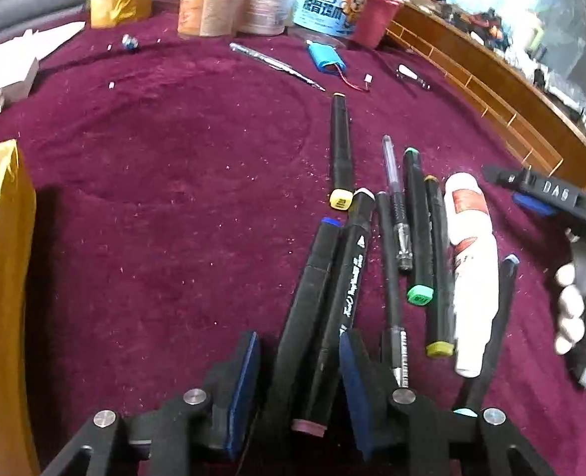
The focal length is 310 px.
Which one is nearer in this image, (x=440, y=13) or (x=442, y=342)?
(x=442, y=342)

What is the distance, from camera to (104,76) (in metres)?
0.232

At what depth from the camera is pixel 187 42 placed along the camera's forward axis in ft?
1.001

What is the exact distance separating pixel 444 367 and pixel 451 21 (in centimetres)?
127.3

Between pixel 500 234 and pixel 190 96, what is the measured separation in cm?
30.1

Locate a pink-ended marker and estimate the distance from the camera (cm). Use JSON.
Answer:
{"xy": [339, 301], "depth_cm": 14.1}

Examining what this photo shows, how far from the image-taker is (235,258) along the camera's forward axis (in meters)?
0.155

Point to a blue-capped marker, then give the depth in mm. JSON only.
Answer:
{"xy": [308, 281], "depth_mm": 144}

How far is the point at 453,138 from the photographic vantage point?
0.321 m

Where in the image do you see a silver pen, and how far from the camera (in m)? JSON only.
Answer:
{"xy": [273, 63], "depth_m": 0.298}

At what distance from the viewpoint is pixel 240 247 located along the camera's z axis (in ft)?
0.524

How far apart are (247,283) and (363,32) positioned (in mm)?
463

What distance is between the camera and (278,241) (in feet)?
0.553

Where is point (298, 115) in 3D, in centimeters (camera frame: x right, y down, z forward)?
(0.4, -10.6, 25.0)

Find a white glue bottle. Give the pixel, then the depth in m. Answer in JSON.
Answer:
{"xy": [472, 255], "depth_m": 0.165}

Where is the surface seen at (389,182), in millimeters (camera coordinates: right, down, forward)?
(70, -42, 217)

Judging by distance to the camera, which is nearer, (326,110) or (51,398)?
(51,398)

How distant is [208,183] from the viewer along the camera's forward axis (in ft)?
0.594

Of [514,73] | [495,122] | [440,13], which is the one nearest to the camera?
[514,73]

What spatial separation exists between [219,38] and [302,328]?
1.186 feet

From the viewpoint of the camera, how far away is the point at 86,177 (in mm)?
160

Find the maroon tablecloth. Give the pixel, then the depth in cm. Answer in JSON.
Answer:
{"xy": [153, 210], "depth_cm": 15.9}
